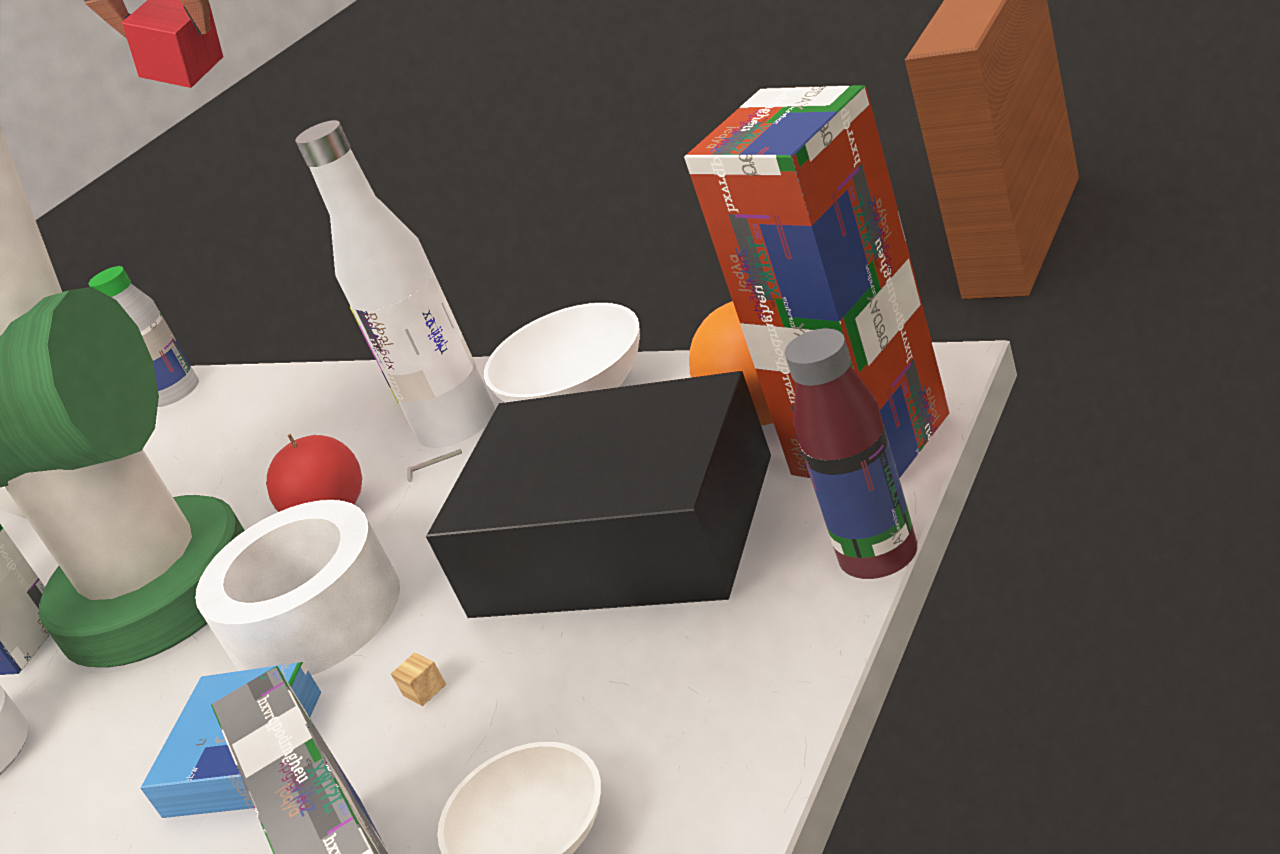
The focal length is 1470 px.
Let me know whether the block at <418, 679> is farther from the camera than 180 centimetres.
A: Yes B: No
B: No
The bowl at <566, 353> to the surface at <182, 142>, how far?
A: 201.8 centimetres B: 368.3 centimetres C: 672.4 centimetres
B: 368.3 centimetres
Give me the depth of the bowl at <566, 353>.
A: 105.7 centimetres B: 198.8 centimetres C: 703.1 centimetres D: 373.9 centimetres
A: 105.7 centimetres
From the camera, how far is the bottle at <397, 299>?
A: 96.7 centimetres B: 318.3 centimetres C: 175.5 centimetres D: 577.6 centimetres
A: 96.7 centimetres
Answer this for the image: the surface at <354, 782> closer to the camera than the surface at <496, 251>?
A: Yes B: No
A: Yes
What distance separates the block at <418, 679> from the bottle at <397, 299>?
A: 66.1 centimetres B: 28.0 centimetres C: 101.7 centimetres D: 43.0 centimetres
B: 28.0 centimetres
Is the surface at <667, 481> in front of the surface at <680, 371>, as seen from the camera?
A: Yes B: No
A: Yes
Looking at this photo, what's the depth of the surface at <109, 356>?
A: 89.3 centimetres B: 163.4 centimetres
A: 89.3 centimetres
